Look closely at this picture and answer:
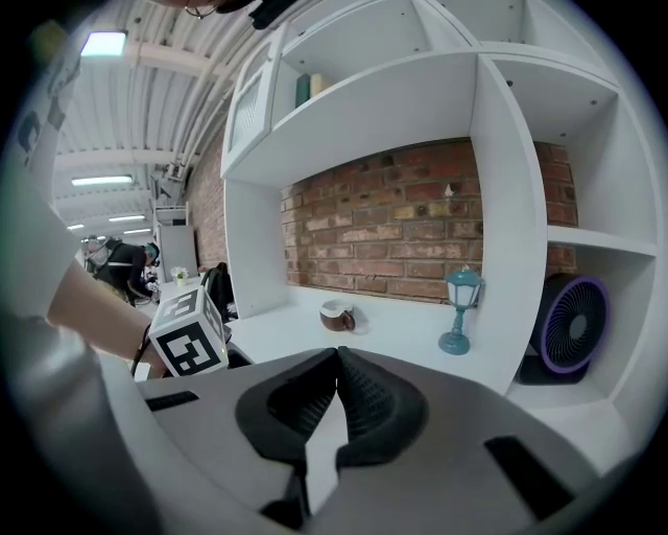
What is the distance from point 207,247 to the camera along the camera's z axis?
173.6cm

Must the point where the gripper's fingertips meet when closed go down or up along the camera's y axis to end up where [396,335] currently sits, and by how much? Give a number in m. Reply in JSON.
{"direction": "down", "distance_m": 0.130}

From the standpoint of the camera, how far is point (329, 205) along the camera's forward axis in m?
0.614

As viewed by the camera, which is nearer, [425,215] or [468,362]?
[468,362]

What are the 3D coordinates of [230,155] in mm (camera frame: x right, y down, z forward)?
(-341, -368, 391)

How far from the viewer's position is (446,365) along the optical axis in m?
0.257

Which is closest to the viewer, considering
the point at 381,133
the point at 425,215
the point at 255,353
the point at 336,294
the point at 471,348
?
the point at 471,348

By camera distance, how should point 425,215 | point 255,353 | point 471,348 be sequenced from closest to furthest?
point 471,348
point 255,353
point 425,215

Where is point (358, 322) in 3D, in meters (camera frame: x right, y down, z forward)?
(0.074, 0.172, 0.483)

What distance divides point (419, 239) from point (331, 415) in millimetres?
489

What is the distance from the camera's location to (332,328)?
0.443 m

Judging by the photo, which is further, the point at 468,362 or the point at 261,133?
the point at 261,133

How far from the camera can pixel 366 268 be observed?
0.566 m

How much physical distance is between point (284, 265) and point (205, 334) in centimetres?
59.9

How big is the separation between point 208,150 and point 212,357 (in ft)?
9.216

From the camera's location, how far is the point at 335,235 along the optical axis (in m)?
0.620

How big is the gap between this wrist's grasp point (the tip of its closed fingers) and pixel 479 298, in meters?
0.347

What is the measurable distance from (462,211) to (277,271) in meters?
0.720

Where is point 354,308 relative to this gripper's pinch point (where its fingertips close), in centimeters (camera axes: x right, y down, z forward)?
(7.0, 8.0, 40.3)

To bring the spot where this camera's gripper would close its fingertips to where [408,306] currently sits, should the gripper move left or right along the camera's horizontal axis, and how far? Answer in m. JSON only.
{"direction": "right", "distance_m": 0.212}

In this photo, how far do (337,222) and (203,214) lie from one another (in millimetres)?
2221

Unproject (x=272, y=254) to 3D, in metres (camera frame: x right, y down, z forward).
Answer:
(-0.270, -0.060, 0.655)

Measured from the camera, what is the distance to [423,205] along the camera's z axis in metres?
0.427

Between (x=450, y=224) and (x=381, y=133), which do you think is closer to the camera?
(x=381, y=133)

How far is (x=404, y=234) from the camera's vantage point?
0.474 metres

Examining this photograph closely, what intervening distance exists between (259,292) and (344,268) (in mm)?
365

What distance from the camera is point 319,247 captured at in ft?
2.214
